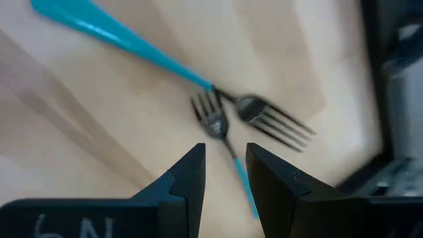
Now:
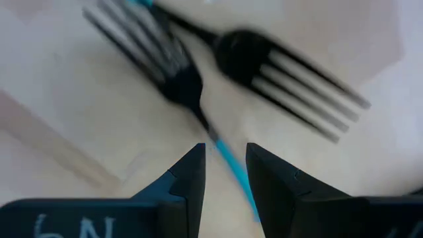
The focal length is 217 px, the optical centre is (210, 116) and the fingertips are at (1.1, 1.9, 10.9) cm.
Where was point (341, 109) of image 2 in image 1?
[302, 136]
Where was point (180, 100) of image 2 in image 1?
[215, 135]
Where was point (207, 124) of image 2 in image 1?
[229, 149]
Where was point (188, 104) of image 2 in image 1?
[219, 137]
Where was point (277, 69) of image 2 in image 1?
[269, 116]
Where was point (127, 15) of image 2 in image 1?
[205, 95]
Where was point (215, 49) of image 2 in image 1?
[237, 106]
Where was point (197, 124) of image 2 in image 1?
[224, 149]
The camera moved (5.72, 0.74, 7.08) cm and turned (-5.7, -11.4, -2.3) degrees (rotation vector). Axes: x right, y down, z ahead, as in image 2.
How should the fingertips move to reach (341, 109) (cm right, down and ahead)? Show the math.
In image 1: (302, 136)
Lens distortion: small
With the camera's turn undone = (302, 136) rotated by (5.7, 11.4, 2.3) degrees = (357, 120)
Disparity in x = 357 − 341 = 16 px
Pixels from centre = 357 − 210 = 147 px
Depth = (focal length × move right − pixels from centre × move ahead) ÷ disparity = (217 × 5.72 − 147 × 7.08) ÷ 16 = (1241.24 − 1040.76) ÷ 16 = 200.48 ÷ 16 = 12.5 cm
Right of the camera ≈ 7.7 cm
Down from the camera ≈ -0.4 cm
Offset = (right, down, depth) − fingertips = (7.7, -0.4, 12.5) − (1.1, 1.9, 10.9) = (6.6, -2.3, 1.6) cm
Between the fingers? no
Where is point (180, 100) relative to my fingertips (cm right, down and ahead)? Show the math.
In image 1: (215, 135)
Lens distortion: small
With the camera's turn undone = (215, 135) rotated by (5.7, 11.4, 2.3) degrees = (259, 115)
Disparity in x = 259 − 180 = 79 px
Pixels from centre = 259 − 210 = 49 px
Depth = (focal length × move right − pixels from centre × move ahead) ÷ disparity = (217 × 5.72 − 49 × 7.08) ÷ 79 = (1241.24 − 346.92) ÷ 79 = 894.32 ÷ 79 = 11.3 cm
Right of the camera = (x − centre x) × depth ÷ focal length = (180 − 210) × 11.3 ÷ 217 = -1.6 cm
Down from the camera = (y − centre y) × depth ÷ focal length = (100 − 116) × 11.3 ÷ 217 = -0.8 cm
Offset = (right, down, depth) − fingertips = (-1.6, -0.8, 11.3) − (1.1, 1.9, 10.9) = (-2.7, -2.7, 0.4) cm
Between the fingers? no
